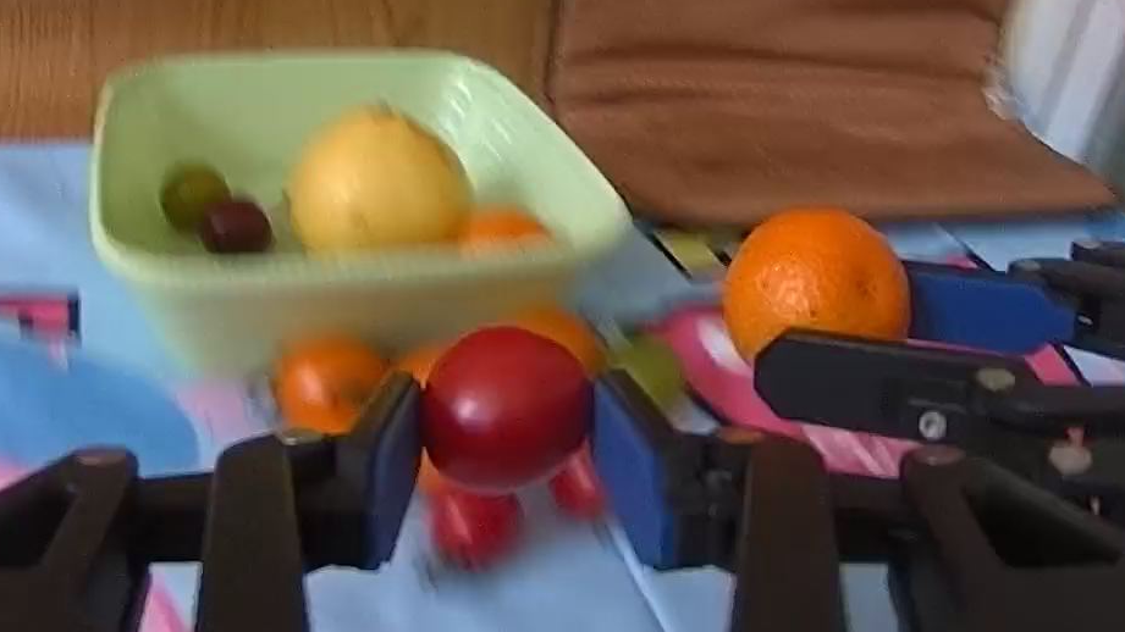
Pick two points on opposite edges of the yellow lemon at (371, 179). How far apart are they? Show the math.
True size ≈ 6.3 cm
Endpoints: (286, 186), (464, 172)
Size in the image = √((464 − 286)² + (186 − 172)²) = 179 px
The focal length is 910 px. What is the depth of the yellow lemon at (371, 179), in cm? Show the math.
Depth = focal length × true size ÷ size in the image = 910 × 6.3 ÷ 179 = 32.0 cm
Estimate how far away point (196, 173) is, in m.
0.34
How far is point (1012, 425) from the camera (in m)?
0.13
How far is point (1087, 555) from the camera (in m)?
0.07
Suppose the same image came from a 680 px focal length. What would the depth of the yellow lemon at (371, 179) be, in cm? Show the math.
Depth = focal length × true size ÷ size in the image = 680 × 6.3 ÷ 179 = 23.9 cm
